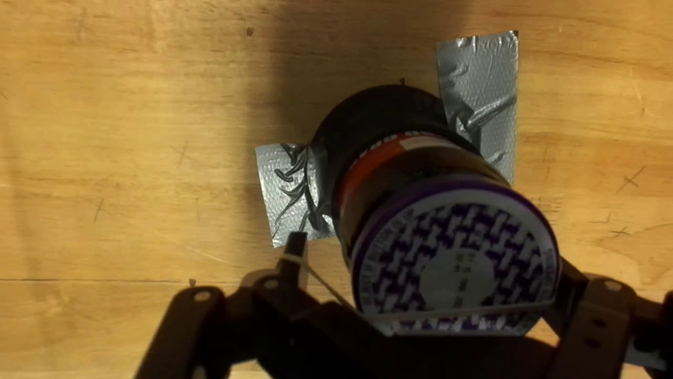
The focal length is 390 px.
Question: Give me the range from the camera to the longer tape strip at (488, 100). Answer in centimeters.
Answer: It's roughly 23.3 centimeters from the lens.

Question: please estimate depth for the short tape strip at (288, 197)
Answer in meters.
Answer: Looks like 0.248 meters.

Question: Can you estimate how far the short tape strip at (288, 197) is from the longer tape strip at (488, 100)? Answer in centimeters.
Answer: Somewhere around 13.7 centimeters.

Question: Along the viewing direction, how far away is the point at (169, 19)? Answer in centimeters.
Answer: The point at (169, 19) sits about 20.9 centimeters away.

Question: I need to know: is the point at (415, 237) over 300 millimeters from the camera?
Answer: No

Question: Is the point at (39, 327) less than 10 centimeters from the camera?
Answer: No

